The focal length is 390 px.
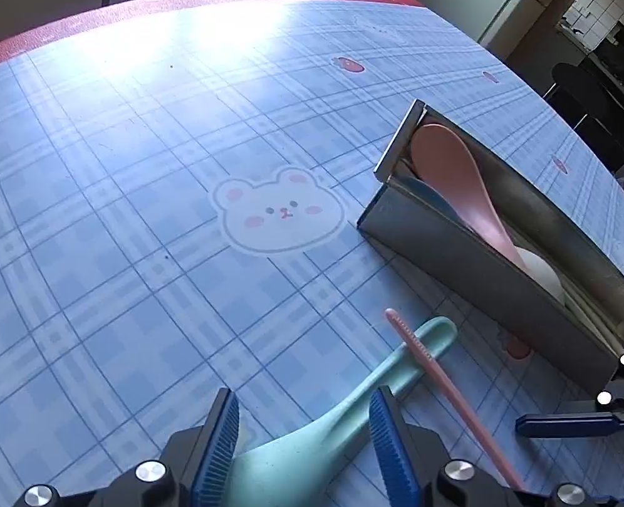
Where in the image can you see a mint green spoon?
[279,484]

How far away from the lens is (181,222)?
0.542 ft

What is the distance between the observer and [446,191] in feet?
0.709

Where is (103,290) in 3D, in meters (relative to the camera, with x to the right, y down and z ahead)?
(-0.081, 0.012, 0.136)

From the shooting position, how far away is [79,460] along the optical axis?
0.327 ft

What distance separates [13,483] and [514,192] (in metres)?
0.295

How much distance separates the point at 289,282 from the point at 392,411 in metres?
0.081

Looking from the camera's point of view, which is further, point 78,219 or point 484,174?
point 484,174

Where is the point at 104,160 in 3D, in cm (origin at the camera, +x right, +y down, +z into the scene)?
(-10.1, -4.8, 16.9)

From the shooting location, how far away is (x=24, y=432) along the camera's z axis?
9.6cm

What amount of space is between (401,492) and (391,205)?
126 millimetres

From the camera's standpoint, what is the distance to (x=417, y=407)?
6.09 inches

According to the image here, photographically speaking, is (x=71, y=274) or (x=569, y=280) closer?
(x=71, y=274)

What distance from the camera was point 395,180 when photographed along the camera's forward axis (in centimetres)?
16.6

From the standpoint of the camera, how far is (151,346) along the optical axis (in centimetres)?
13.2

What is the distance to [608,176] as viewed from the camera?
467 mm

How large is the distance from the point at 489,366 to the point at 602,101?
4.604 feet

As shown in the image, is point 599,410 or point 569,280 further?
point 569,280
